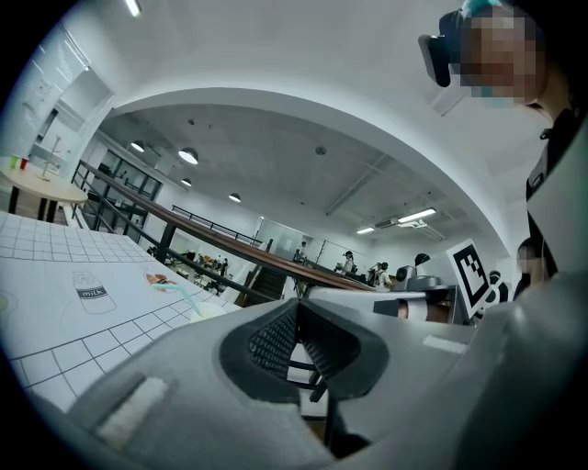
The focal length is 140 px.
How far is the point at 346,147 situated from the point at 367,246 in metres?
4.27

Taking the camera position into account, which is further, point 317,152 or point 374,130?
point 317,152

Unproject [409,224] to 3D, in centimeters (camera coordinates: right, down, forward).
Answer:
(308.1, -20.7, 313.9)

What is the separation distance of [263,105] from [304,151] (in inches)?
100.00

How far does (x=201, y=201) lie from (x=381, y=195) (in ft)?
22.80

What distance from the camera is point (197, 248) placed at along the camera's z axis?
281.86 inches

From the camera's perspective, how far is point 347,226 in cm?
557.5

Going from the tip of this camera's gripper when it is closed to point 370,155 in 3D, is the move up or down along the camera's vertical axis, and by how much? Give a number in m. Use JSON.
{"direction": "up", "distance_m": 1.732}

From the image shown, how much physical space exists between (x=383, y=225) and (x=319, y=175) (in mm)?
2551

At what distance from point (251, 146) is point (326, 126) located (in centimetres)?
345.2

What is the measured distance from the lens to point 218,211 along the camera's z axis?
5.47m

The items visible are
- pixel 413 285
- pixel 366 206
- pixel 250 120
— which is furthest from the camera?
pixel 366 206

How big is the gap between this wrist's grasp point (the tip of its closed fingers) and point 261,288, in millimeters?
5916

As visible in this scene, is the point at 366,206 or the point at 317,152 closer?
the point at 317,152

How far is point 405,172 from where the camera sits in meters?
2.48

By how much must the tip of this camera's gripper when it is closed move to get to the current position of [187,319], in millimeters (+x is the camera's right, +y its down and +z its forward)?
(-315, 199, 188)

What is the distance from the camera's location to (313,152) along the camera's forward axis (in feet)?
10.56

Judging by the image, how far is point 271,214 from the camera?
5.52 m

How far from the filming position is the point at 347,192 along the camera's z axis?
4.10 meters

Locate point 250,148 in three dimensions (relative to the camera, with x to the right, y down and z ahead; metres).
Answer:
(-1.359, -2.536, 3.708)

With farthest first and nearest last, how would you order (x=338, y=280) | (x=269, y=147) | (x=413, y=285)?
(x=269, y=147)
(x=338, y=280)
(x=413, y=285)

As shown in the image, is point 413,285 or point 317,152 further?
point 317,152

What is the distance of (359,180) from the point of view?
3373 millimetres

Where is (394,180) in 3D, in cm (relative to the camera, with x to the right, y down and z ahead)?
(237.0, -124.0, 279.4)

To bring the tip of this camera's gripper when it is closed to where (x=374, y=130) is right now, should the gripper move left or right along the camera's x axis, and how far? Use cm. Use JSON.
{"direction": "right", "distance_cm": 61.5}

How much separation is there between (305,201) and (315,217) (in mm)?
760

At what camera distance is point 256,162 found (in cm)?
432.1
